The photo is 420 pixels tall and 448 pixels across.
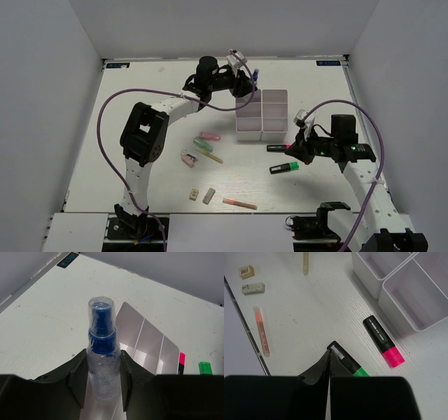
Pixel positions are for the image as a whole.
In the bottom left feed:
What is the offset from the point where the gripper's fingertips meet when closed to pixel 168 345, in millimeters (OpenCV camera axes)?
(132, 1, 145)

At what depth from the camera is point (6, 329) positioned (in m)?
0.325

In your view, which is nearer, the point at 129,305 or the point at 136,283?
the point at 129,305

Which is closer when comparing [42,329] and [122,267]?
[42,329]

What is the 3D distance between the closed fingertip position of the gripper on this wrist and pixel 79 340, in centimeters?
20.2

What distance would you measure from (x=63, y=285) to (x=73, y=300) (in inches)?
2.82

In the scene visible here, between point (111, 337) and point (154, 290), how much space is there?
1.441 ft

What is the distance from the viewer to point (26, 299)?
1.243 ft

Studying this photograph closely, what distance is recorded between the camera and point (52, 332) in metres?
0.340

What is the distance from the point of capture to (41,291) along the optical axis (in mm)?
402

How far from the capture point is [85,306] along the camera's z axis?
398 mm

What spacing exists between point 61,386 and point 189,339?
0.419 metres

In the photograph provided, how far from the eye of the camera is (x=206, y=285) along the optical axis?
51.5 cm

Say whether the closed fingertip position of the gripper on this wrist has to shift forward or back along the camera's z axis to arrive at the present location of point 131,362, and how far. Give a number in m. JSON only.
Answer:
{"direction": "back", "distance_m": 0.045}

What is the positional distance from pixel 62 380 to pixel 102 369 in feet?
0.208

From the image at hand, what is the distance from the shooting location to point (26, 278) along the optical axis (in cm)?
43.1

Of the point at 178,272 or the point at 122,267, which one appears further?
the point at 122,267

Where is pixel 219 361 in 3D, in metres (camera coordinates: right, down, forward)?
(0.300, 0.065, 0.372)

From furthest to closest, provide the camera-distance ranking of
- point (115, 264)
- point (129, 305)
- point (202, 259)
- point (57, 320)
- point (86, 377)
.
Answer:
point (115, 264), point (202, 259), point (57, 320), point (129, 305), point (86, 377)

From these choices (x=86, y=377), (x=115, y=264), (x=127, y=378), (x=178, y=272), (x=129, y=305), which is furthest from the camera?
(x=115, y=264)

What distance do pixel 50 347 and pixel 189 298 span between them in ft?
1.610

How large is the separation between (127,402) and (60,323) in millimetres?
314

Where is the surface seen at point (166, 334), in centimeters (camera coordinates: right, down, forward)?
(16.3, -0.8, 39.2)

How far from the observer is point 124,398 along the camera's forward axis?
97 mm

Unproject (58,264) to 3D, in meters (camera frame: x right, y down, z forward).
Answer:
(-0.179, -0.259, 0.481)

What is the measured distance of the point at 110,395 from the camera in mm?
157

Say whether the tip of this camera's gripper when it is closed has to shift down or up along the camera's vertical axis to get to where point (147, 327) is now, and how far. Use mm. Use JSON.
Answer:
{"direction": "up", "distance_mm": 36}
